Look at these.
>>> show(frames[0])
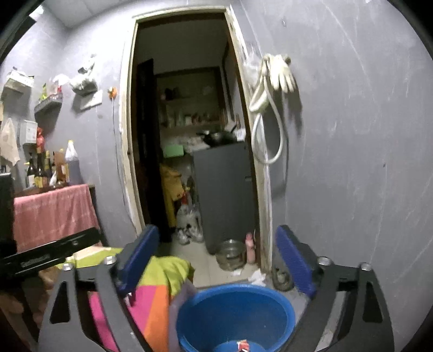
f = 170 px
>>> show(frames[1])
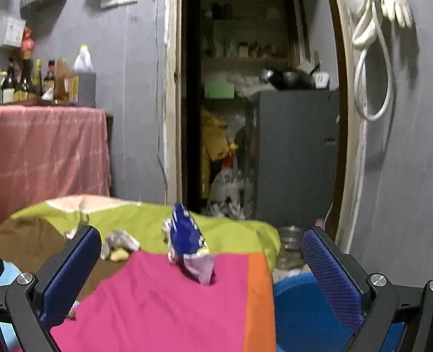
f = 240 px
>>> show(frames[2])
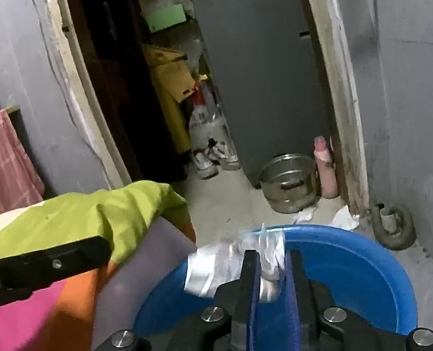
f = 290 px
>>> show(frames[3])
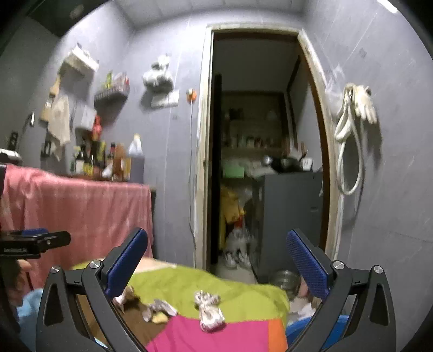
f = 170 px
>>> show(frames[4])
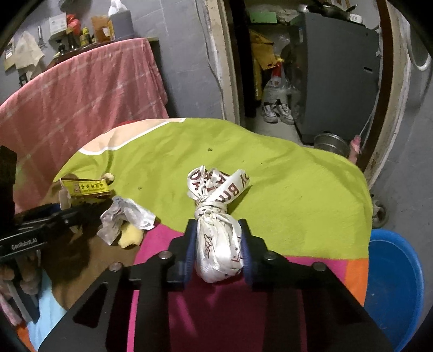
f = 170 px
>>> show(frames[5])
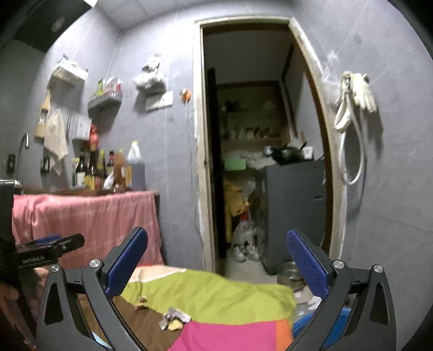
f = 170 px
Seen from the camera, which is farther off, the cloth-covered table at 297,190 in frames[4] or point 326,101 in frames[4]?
point 326,101 in frames[4]

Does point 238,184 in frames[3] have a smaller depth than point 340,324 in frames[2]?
no

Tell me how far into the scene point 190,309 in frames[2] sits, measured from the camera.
32.0 centimetres

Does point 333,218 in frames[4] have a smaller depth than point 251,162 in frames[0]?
yes

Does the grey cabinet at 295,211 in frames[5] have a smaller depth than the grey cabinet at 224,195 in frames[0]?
yes

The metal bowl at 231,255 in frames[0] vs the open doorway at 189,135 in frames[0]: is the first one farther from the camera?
no

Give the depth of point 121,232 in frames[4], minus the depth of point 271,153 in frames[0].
-69.3 centimetres

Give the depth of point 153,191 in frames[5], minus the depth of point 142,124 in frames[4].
52.3 centimetres

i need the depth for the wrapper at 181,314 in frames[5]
23.3 centimetres

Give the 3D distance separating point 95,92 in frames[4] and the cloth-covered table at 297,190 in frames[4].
45.8 centimetres

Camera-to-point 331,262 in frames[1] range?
8.4 centimetres

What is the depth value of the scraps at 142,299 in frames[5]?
29.2 centimetres

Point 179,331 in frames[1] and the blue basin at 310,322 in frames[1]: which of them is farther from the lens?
the blue basin at 310,322 in frames[1]

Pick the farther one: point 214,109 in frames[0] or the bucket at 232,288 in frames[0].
point 214,109 in frames[0]

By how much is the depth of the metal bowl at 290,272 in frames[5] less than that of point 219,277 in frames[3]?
29.6 centimetres

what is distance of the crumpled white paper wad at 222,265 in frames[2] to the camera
13.6 centimetres

